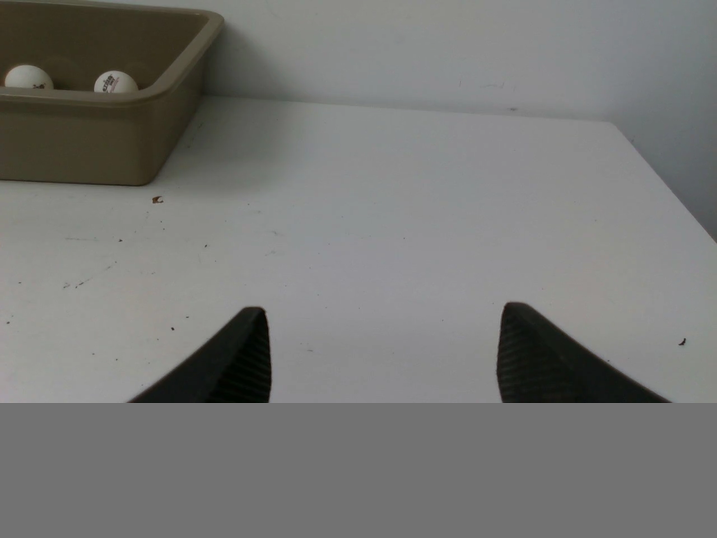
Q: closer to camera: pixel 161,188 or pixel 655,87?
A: Pixel 161,188.
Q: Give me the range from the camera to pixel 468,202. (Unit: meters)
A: Approximately 0.435 metres.
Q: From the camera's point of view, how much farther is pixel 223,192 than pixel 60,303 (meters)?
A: Approximately 0.107 metres.
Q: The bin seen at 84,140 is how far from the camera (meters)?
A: Approximately 0.378 metres.
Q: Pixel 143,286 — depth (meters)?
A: Approximately 0.329 metres.
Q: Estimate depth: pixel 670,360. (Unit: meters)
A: Approximately 0.311 metres.
